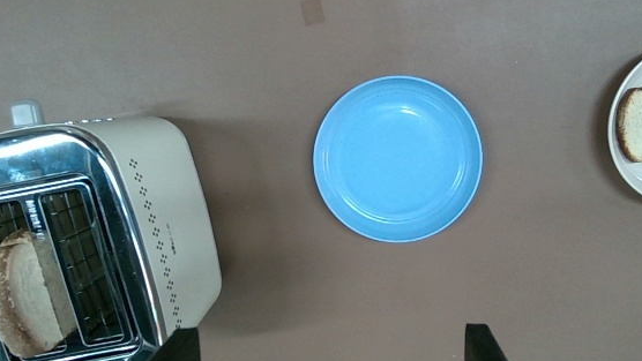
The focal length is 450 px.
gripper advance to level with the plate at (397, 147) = 383 mm
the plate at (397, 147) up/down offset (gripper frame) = up 52 mm
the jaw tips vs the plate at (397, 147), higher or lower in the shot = lower
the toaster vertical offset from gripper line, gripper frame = up 26 mm
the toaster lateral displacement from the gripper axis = left 206 mm
